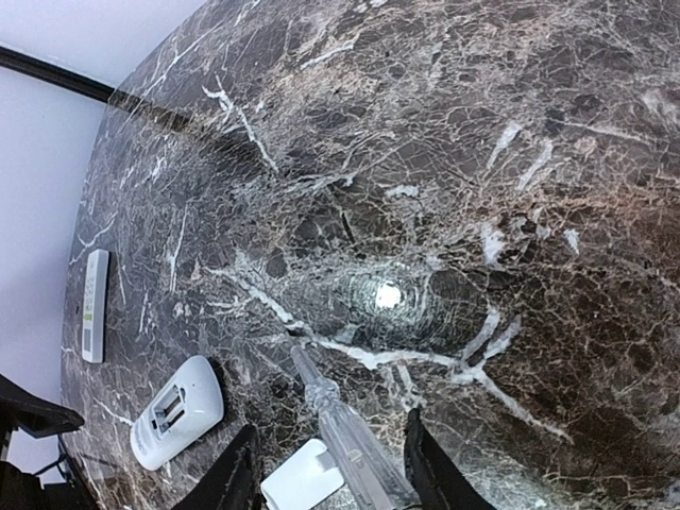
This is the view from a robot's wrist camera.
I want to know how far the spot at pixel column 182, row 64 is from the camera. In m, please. Close to 0.361 m.
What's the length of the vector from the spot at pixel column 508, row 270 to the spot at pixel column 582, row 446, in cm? Somewhere around 7.0 cm.
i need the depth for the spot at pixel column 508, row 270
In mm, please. 122 mm from the camera.
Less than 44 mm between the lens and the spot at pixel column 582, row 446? no
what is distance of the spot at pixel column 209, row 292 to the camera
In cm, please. Roughly 23.4 cm.
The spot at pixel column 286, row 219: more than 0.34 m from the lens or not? no
